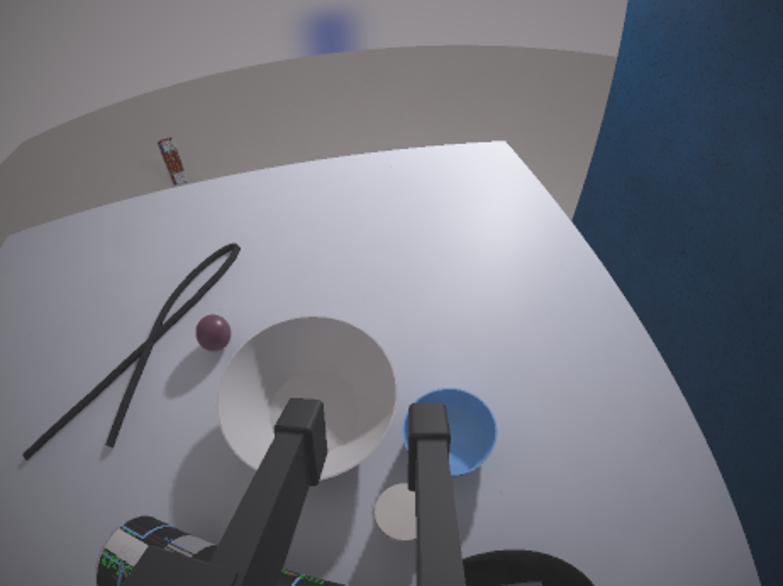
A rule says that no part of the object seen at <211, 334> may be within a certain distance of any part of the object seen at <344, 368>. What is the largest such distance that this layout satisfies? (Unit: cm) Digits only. 3.4
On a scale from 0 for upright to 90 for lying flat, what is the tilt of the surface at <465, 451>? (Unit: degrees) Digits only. 90
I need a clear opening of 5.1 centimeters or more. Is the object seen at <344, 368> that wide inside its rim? yes
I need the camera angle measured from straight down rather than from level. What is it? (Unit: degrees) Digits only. 40
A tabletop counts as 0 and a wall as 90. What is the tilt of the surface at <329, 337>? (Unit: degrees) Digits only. 53
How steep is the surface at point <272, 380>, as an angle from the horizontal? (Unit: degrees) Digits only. 47
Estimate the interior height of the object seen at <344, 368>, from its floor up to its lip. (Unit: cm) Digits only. 3.1
